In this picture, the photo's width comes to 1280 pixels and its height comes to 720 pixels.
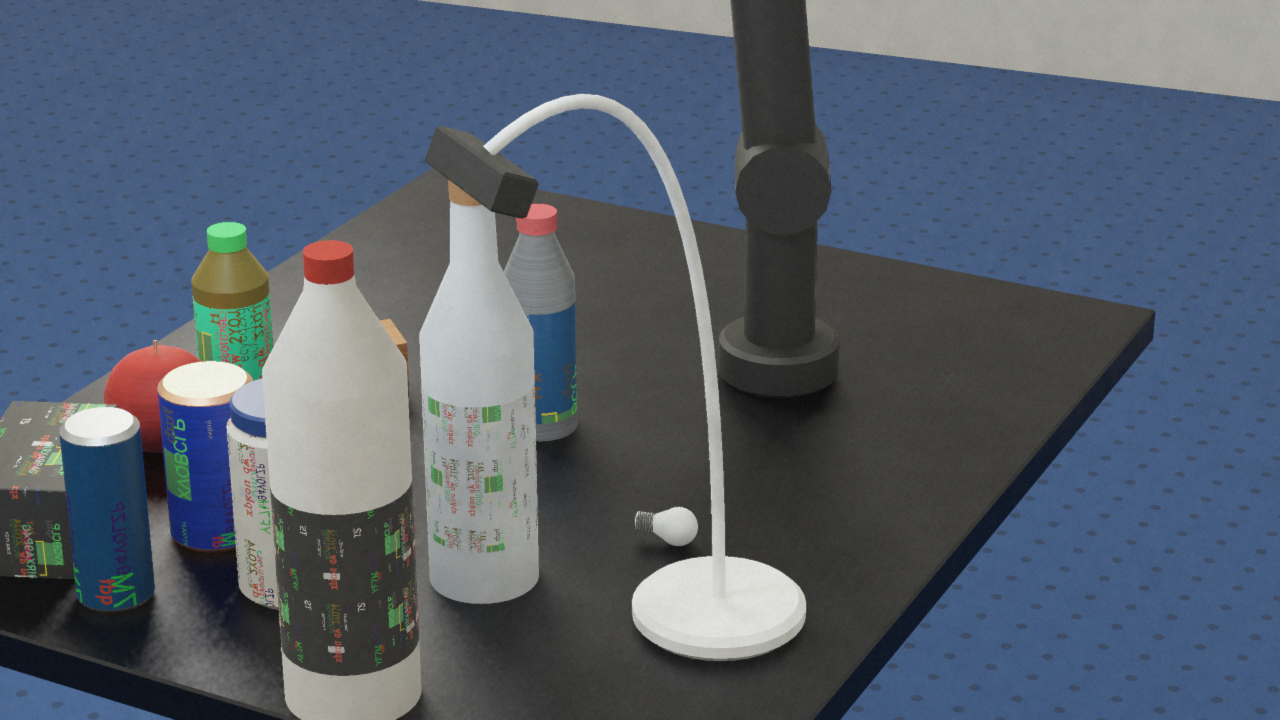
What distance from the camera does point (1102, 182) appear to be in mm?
4306

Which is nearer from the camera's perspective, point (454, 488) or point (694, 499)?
point (454, 488)

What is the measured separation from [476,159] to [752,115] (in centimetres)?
51.0

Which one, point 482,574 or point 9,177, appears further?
point 9,177

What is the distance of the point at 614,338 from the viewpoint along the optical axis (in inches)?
88.88

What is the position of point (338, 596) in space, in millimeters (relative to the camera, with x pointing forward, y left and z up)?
(1692, 186, -146)

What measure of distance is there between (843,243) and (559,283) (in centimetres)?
208.4

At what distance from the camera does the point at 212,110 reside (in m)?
4.613

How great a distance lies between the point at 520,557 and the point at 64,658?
1.022 feet

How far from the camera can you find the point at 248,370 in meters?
2.146

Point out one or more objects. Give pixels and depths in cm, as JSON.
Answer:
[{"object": "bulb", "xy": [669, 525], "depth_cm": 193.0}]

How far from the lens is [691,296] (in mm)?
2333

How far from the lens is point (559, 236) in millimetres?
2451

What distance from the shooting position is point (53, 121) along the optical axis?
456.9 centimetres

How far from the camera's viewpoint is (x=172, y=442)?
190.6cm

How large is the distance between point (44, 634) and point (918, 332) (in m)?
0.788

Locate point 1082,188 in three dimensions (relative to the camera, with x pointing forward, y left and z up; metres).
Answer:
(4.284, -0.691, 0.268)

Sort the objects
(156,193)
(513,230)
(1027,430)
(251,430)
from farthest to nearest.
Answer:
(156,193), (513,230), (1027,430), (251,430)
